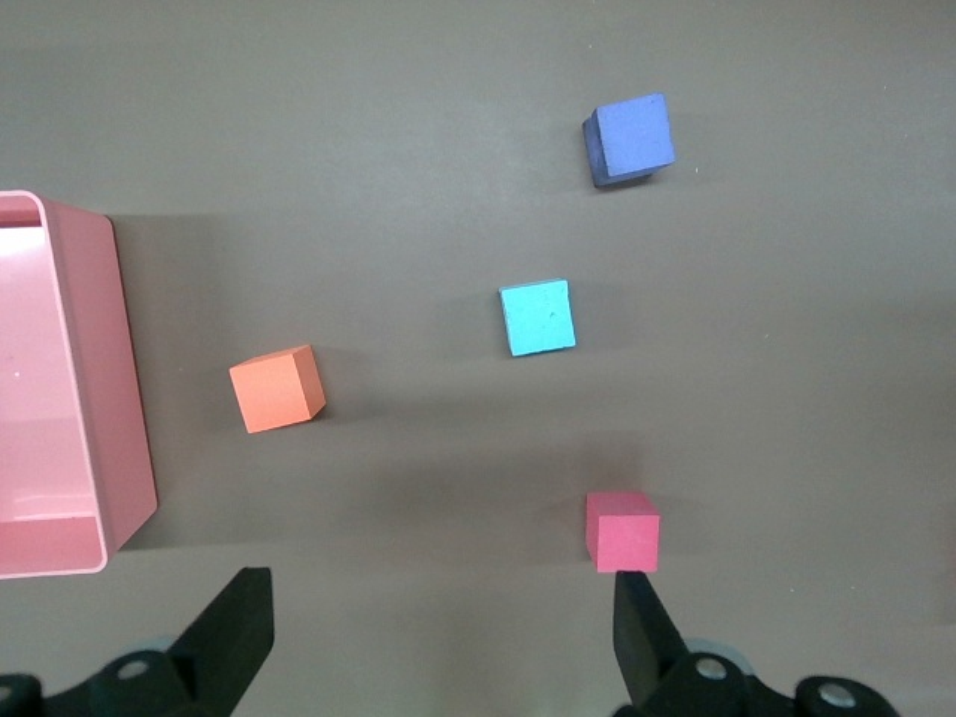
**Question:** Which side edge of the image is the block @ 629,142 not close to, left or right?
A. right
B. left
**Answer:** B.

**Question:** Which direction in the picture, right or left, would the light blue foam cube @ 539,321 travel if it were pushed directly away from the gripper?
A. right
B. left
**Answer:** A.

